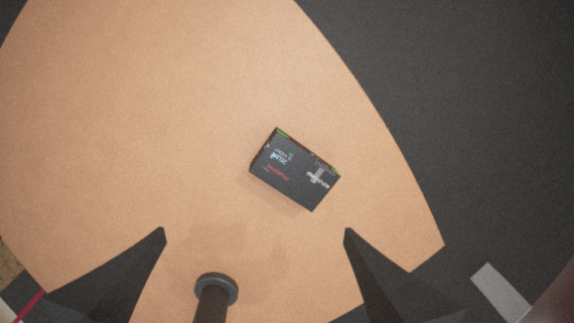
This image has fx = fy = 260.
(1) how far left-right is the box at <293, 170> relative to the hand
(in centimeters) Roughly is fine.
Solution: Right: 4 centimeters
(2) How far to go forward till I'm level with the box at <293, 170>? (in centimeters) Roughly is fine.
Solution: 22 centimeters
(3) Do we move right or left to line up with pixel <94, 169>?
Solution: Left
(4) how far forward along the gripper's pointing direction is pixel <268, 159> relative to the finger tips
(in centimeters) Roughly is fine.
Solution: 22 centimeters
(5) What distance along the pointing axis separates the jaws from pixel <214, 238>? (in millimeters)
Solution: 261 millimeters
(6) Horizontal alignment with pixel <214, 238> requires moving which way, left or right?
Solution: Left
